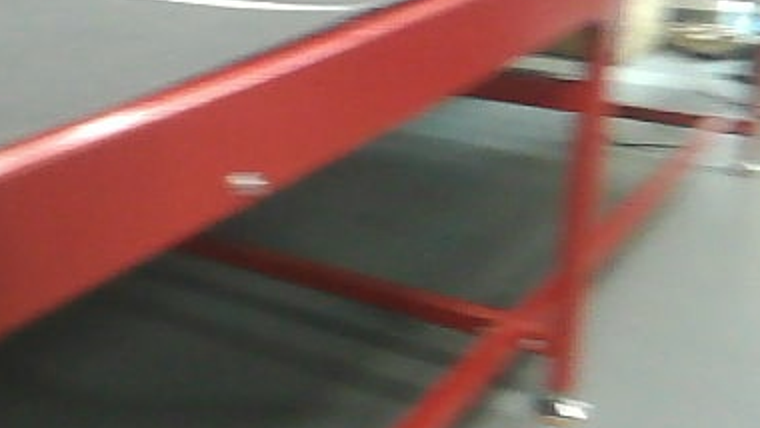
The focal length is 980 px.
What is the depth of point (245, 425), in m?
1.675
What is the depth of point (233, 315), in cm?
204.3
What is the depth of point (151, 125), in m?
0.635
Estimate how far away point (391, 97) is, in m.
0.889
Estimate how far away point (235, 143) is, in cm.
70.7
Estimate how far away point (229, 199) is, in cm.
71.0
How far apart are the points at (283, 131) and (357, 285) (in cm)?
108.1
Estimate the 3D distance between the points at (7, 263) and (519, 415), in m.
1.252
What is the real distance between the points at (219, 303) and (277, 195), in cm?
132.2
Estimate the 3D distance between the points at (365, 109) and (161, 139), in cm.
25.7
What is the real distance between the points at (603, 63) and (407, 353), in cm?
70.1
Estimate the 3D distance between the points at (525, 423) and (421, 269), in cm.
62.7
